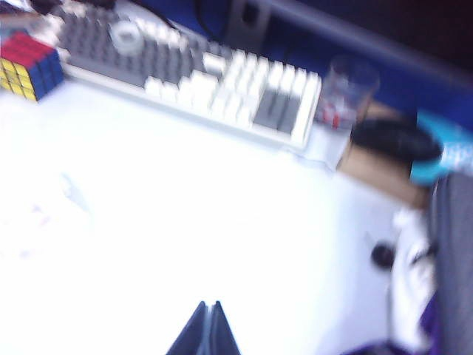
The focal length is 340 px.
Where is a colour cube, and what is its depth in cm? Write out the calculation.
Position in the image: (30, 66)
Edges: (16, 93), (41, 43)
Size in pixels = sqrt((41 - 16)^2 + (93 - 43)^2) = 56 px
True size ≈ 7.6 cm
Distance = focal length * true size / size in pixels = 340 * 7.6 / 56 = 46.1 cm
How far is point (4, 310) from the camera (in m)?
0.311
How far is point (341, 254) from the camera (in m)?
0.416
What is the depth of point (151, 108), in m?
0.502
